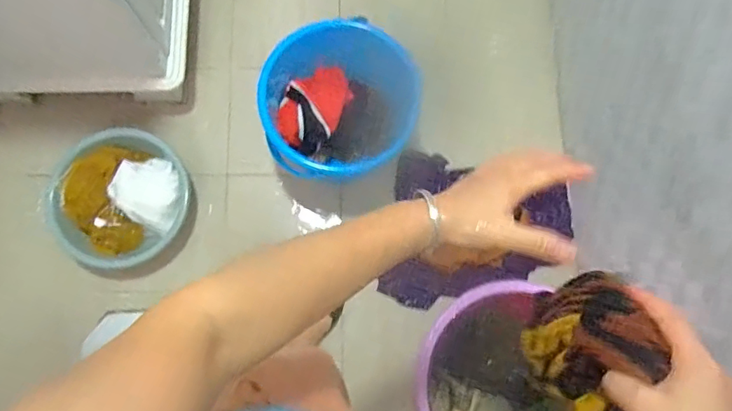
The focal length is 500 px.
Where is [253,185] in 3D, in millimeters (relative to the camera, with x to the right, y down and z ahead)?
(-275, -50, 1207)

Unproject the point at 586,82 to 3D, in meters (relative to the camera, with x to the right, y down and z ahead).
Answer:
(0.510, -0.289, 1.185)

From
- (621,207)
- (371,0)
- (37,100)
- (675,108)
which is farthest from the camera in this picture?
(371,0)

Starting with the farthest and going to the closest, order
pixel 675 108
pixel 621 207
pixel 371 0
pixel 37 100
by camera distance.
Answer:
pixel 371 0
pixel 37 100
pixel 621 207
pixel 675 108

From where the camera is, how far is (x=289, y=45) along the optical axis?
0.98 m

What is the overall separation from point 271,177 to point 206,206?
0.20 m

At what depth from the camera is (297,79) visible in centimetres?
108.8

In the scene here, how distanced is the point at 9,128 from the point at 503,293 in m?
1.18

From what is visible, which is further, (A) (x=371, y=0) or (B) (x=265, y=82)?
(A) (x=371, y=0)

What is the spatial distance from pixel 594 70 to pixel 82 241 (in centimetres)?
123.3

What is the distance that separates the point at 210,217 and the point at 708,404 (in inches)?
44.62

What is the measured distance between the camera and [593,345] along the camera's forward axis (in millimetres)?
395

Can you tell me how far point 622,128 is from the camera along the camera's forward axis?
3.451ft

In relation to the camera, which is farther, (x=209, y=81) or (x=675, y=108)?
(x=209, y=81)

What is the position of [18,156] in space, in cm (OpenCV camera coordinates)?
(-84.6, -11.9, 117.6)

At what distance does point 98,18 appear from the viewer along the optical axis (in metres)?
1.26

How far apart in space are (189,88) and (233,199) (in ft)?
1.00

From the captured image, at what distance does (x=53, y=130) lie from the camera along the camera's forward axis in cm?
123.1

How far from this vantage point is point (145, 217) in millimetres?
1134

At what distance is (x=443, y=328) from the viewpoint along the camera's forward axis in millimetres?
1054

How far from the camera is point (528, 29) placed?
54.15 inches

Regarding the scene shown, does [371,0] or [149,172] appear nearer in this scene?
[149,172]

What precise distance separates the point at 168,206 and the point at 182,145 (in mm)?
199
